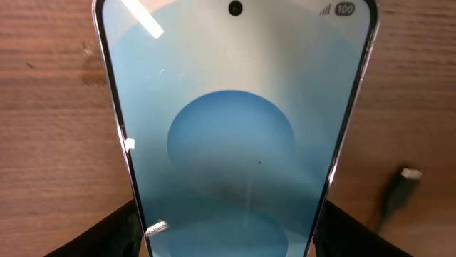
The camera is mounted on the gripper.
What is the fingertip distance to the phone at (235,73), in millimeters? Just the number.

59

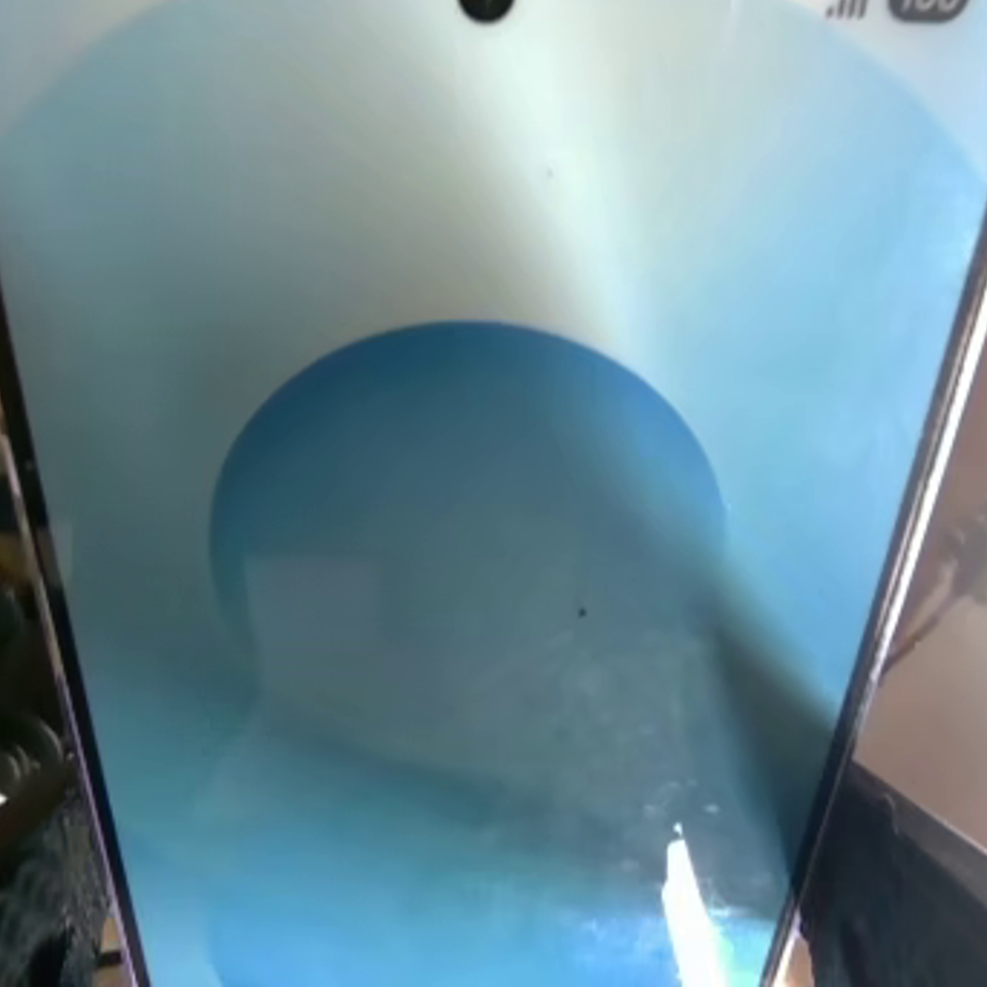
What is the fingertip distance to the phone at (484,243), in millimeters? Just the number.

59

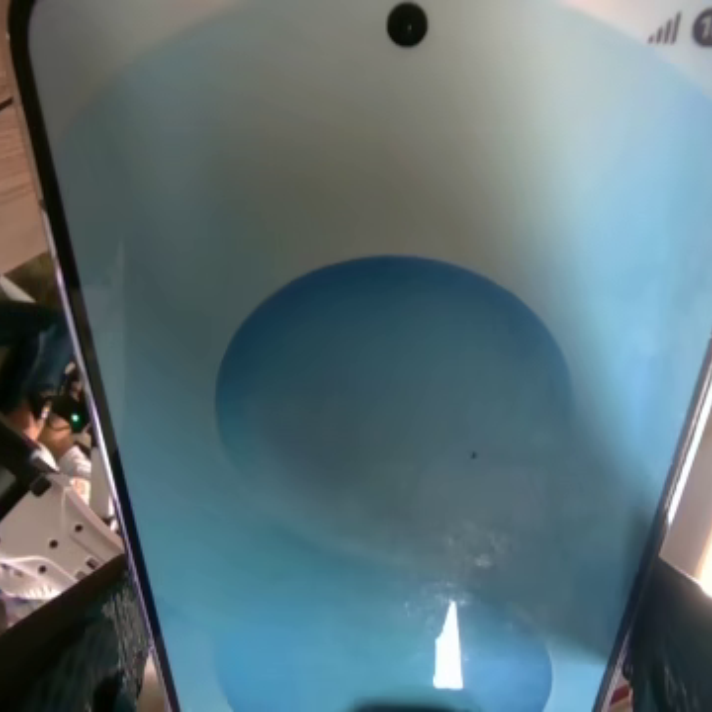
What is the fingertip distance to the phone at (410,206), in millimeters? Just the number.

57

